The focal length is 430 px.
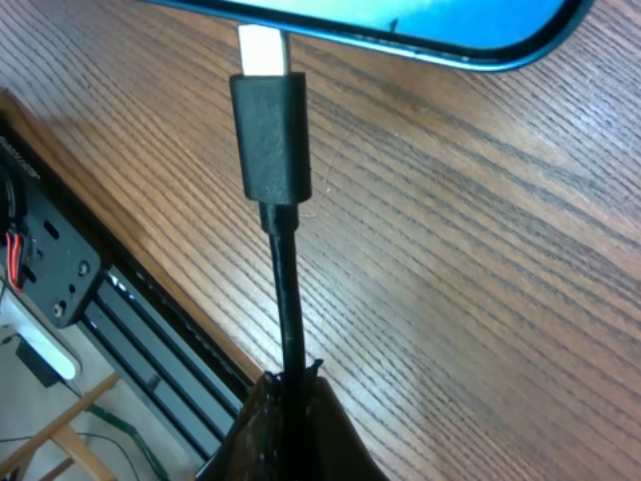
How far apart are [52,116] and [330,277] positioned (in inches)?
8.97

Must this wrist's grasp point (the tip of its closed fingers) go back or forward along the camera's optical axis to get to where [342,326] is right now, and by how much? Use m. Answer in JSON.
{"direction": "forward", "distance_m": 0.148}

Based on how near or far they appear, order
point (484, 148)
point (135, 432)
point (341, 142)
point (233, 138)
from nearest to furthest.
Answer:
point (484, 148)
point (341, 142)
point (233, 138)
point (135, 432)

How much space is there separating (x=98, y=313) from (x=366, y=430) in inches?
7.36

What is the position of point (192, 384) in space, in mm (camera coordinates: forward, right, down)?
(262, -78, 88)

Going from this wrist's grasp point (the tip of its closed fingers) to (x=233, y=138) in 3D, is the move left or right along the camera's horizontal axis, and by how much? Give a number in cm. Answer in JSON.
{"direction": "left", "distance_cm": 4.7}

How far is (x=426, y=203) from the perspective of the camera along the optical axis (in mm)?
217

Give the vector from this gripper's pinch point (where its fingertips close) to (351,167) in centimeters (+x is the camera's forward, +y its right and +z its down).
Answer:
(13.2, 2.0, -7.2)

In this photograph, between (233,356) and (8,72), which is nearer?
(233,356)

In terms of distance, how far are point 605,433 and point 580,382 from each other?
26mm

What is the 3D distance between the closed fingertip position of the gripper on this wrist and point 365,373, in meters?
0.155

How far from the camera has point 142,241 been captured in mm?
283

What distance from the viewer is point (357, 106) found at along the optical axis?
222mm

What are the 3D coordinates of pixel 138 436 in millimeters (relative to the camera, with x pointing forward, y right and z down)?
(1436, -617, 662)

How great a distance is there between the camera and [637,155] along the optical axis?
185 mm

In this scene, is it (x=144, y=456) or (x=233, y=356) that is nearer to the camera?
(x=233, y=356)

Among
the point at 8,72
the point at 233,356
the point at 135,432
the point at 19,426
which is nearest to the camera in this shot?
the point at 233,356

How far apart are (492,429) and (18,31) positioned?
39.5cm

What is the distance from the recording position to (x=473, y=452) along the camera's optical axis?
22.8cm

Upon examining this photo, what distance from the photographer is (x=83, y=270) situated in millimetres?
269

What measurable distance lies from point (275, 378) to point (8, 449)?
86.64 inches

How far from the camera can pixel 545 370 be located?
21.0 cm

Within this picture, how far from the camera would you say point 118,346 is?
27.9cm

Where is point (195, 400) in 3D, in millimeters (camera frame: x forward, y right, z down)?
(263, -77, 98)

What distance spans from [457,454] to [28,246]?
0.965ft

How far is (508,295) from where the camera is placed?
0.692 feet

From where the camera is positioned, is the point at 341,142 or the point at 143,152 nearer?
the point at 341,142
